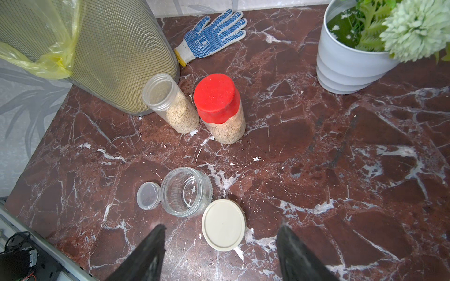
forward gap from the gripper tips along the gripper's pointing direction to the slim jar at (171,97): 9 inches
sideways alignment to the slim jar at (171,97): Left 3 inches
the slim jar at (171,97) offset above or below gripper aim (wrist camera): Up 1 inch
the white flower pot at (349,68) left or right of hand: Right
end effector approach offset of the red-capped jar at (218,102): 7 inches
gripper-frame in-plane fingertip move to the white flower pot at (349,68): Right 8 inches, then up 3 inches
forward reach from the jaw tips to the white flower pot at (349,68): 8 inches
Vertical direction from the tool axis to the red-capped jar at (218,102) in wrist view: Up
